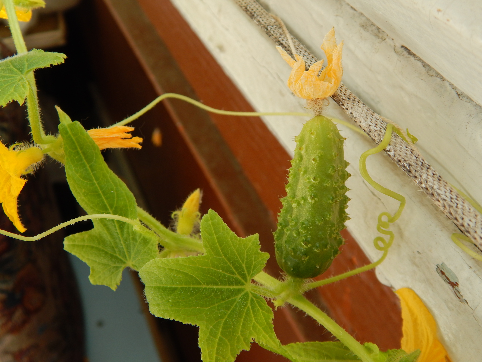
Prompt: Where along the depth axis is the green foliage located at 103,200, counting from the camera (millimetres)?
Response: 273mm

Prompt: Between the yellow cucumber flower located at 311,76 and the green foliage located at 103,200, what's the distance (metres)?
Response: 0.115m

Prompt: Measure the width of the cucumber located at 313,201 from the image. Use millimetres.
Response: 27mm

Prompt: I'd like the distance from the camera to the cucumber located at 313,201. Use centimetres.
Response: 23.9cm

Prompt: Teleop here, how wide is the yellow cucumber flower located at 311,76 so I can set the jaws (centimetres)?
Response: 2.8cm

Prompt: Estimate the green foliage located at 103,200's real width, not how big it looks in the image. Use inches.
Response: 1.5in

